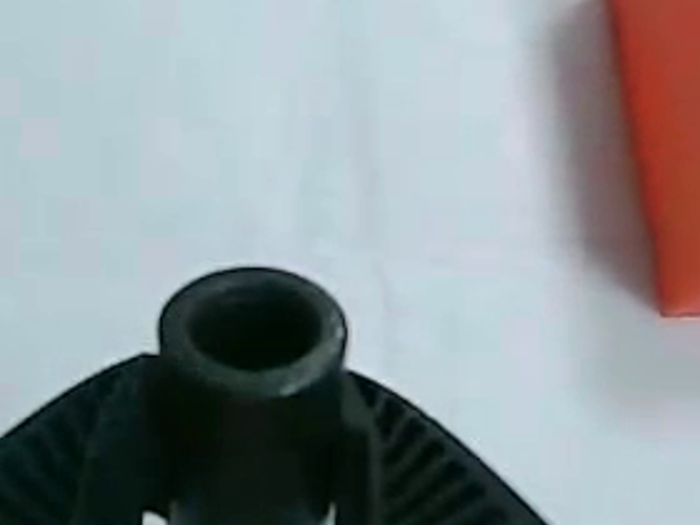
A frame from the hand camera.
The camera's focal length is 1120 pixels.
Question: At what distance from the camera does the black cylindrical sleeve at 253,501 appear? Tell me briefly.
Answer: About 127 mm.

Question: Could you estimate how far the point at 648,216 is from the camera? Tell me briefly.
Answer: The depth is 296 mm.

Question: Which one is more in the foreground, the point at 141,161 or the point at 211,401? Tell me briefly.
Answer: The point at 211,401, by the look of it.

